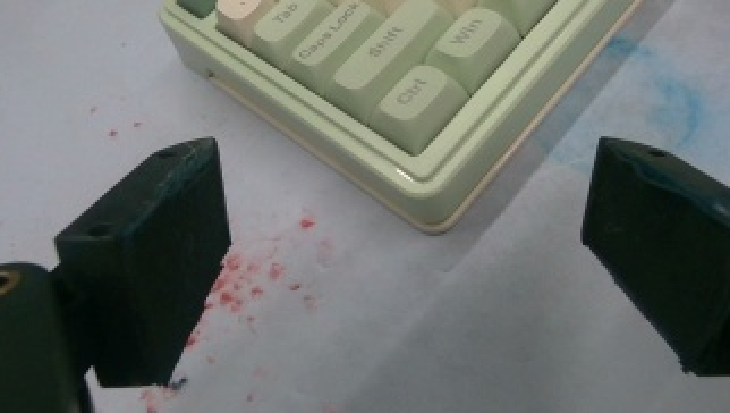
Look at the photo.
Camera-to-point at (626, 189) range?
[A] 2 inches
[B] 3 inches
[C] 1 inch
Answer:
B
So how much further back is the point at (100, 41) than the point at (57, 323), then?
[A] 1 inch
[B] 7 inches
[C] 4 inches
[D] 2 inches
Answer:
B
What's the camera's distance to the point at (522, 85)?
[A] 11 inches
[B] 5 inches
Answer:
B
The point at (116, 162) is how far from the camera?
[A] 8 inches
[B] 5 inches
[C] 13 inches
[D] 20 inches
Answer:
A
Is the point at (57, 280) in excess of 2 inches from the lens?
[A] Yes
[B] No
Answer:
A
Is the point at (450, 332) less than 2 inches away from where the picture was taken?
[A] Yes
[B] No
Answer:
B
